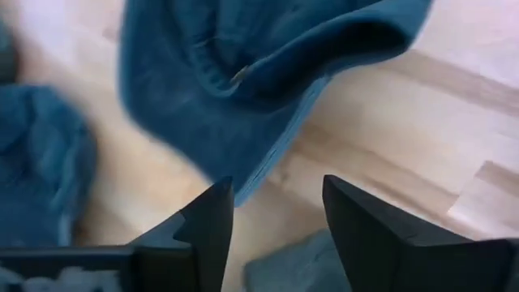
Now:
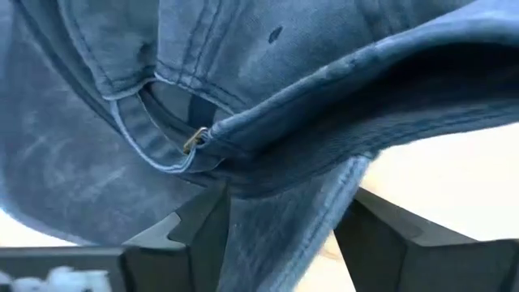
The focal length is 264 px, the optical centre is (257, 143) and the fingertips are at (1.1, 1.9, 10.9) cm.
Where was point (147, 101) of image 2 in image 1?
[208, 52]
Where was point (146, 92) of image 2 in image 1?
[208, 45]
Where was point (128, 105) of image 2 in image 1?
[200, 52]
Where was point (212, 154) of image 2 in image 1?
[248, 84]
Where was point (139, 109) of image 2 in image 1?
[206, 55]
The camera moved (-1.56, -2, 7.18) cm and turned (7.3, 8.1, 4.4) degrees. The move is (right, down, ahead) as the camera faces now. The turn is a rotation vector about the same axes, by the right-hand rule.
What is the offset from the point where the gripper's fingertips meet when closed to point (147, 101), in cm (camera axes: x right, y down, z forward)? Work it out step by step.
Same point in image 1: (208, 52)
Lens distortion: small
With the camera's turn undone = (208, 52) rotated by (-7.3, -8.1, -4.4) degrees = (165, 91)
Parallax in x = 165 - 147 = 18 px
Pixels from centre = 165 - 257 = -92 px
Depth = (focal length * move right - pixels from centre * move ahead) / parallax = (264 * (-1.56) - (-92) * 7.18) / 18 = (-411.84 - (-660.56)) / 18 = 248.72 / 18 = 13.8 cm
Right of the camera = (x - centre x) * depth / focal length = (147 - 257) * 13.8 / 264 = -5.8 cm
Down from the camera = (y - centre y) * depth / focal length = (101 - 143) * 13.8 / 264 = -2.2 cm
From the fingertips = (right, down, depth) - fingertips = (-5.8, -2.2, 13.8) - (1.1, 1.9, 10.9) = (-6.9, -4.1, 2.9) cm
Between the fingers? no
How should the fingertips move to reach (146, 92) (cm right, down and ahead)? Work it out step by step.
Same point in image 1: (208, 45)
Lens distortion: small
With the camera's turn undone = (208, 45) rotated by (-7.3, -8.1, -4.4) degrees = (165, 84)
Parallax in x = 165 - 146 = 19 px
Pixels from centre = 165 - 257 = -92 px
Depth = (focal length * move right - pixels from centre * move ahead) / parallax = (264 * (-1.56) - (-92) * 7.18) / 19 = (-411.84 - (-660.56)) / 19 = 248.72 / 19 = 13.1 cm
Right of the camera = (x - centre x) * depth / focal length = (146 - 257) * 13.1 / 264 = -5.5 cm
Down from the camera = (y - centre y) * depth / focal length = (92 - 143) * 13.1 / 264 = -2.5 cm
From the fingertips = (right, down, depth) - fingertips = (-5.5, -2.5, 13.1) - (1.1, 1.9, 10.9) = (-6.6, -4.4, 2.2) cm
Between the fingers? no
